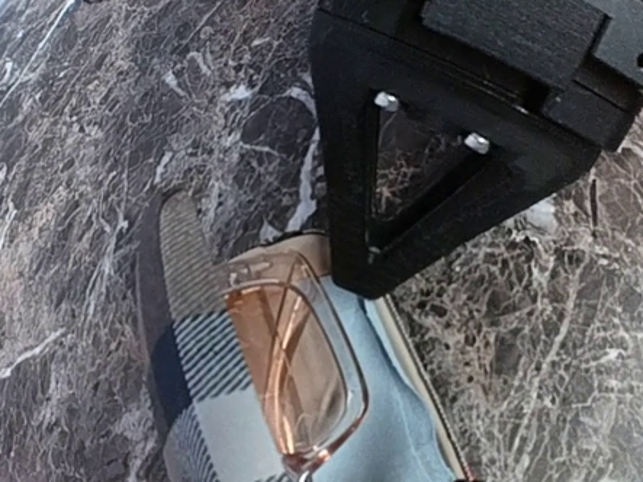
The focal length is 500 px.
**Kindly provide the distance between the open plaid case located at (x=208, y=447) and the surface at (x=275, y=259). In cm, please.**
Approximately 7.7 cm

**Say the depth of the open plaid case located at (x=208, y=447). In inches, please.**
Approximately 3.0 in

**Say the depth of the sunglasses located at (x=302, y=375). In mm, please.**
Approximately 128 mm

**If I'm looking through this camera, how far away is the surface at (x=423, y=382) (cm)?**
Approximately 14.4 cm

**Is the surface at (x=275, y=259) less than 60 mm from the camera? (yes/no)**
No

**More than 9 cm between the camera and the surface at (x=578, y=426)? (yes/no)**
Yes

